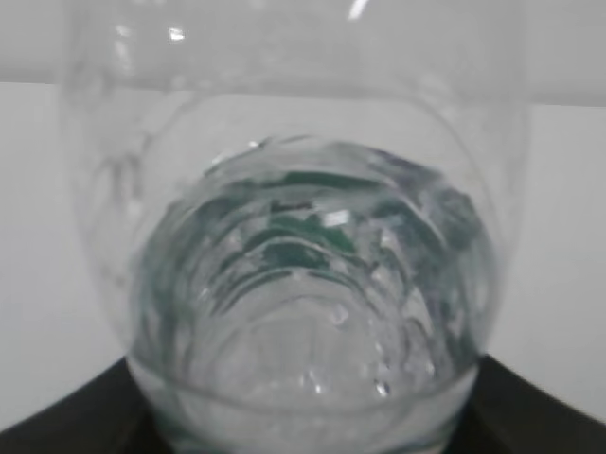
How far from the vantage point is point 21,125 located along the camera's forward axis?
0.376 metres

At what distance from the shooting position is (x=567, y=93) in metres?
0.360

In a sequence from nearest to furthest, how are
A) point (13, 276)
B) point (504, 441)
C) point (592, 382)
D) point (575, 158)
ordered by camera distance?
point (504, 441)
point (592, 382)
point (13, 276)
point (575, 158)

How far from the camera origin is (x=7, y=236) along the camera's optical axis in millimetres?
265

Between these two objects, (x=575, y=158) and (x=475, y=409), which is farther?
(x=575, y=158)

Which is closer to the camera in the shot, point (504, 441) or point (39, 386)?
point (504, 441)

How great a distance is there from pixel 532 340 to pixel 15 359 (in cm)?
21.6

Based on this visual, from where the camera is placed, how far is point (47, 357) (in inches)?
7.79

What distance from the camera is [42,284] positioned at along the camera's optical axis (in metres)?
0.233

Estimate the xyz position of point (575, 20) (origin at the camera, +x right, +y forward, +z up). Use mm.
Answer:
(187, 324, 131)

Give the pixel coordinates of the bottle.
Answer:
(294, 189)

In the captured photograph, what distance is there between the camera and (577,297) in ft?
0.680

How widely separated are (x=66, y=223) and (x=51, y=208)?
22 mm

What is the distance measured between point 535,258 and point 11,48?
1.531ft

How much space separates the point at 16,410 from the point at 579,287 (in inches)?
9.46

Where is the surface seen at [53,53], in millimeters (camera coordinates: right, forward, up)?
(-230, 428, 143)

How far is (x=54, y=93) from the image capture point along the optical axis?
421 mm

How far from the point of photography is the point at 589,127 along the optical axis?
12.80 inches
